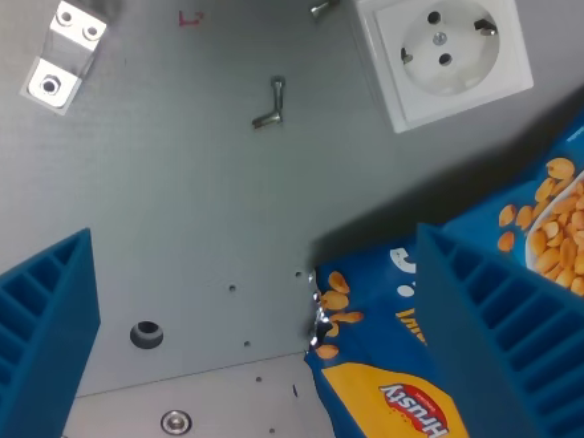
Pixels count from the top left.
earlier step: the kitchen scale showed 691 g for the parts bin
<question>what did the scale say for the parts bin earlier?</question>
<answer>the scale showed 691 g for the parts bin.</answer>
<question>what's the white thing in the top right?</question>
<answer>a power socket</answer>
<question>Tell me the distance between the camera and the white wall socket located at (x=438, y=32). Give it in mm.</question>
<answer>approximately 347 mm</answer>
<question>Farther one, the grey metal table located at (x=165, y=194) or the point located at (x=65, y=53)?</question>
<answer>the grey metal table</answer>
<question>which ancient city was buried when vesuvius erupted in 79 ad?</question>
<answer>pompeii</answer>
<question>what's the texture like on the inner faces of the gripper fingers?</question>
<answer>ridged, with parallel ribs</answer>
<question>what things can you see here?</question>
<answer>there's a white power socket, a blue snack bag, some small metal hardware and a grey surface with holes in it, plus the blue gripper fingers.</answer>
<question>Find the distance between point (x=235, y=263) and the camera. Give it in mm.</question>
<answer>approximately 425 mm</answer>
